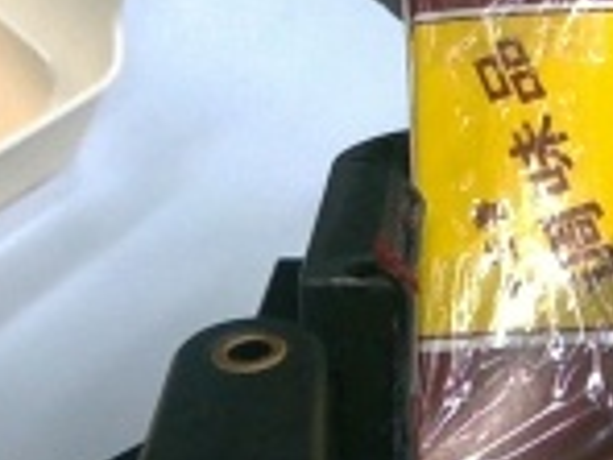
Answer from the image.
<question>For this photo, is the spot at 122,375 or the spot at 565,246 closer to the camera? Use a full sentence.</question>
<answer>In the depth comparison of the spot at 122,375 and the spot at 565,246, the closer one is the spot at 565,246.</answer>
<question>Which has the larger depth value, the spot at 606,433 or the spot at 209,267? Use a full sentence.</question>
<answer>Of the spot at 606,433 and the spot at 209,267, the more remote from the camera is the spot at 209,267.</answer>
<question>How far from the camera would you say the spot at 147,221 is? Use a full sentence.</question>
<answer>The spot at 147,221 has a depth from the camera of 323 millimetres.</answer>
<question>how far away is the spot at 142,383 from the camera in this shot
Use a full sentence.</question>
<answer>The spot at 142,383 appears at a camera distance of 289 millimetres.</answer>
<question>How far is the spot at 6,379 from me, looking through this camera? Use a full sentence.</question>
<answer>The spot at 6,379 appears at a camera distance of 276 millimetres.</answer>
